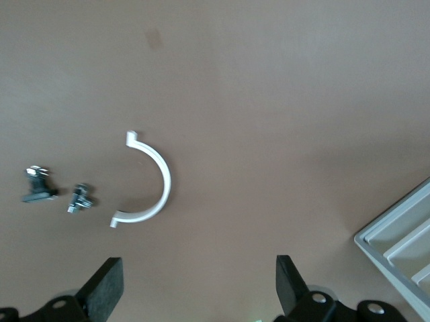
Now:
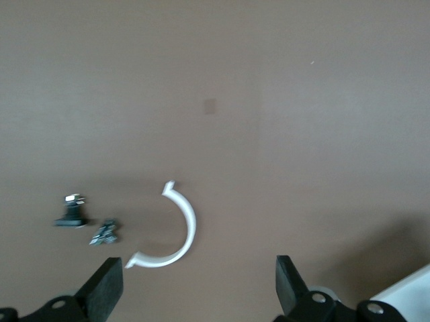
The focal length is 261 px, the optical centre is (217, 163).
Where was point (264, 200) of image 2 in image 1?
[235, 131]
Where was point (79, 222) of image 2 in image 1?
[50, 193]
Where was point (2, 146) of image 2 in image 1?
out of view
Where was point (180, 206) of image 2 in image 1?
[149, 155]
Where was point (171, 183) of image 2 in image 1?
[133, 133]
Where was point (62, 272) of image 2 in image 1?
[49, 245]
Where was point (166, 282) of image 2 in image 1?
[155, 233]
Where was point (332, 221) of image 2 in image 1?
[310, 140]
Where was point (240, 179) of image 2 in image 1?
[205, 114]
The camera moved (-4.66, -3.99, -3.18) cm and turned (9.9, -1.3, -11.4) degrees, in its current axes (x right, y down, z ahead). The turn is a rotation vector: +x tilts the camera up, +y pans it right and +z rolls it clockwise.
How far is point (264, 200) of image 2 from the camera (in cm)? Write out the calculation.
In image 1: (235, 131)
Lens distortion: small
Corrected for the turn = (235, 131) rotated by (-9.9, 1.3, 11.4) degrees = (242, 181)
Shift in x = 242 - 264 = -22 px
Pixels from centre = 242 - 217 = 25 px
Depth = (focal length · move right - pixels from centre · move ahead) / shift = (261 · (-4.66) - 25 · (-3.18)) / (-22) = (-1216.26 - (-79.5)) / (-22) = -1136.76 / (-22) = 51.7 cm
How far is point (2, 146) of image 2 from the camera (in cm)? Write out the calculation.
In image 1: out of view, so can't triangulate
Depth ≈ 52.1 cm
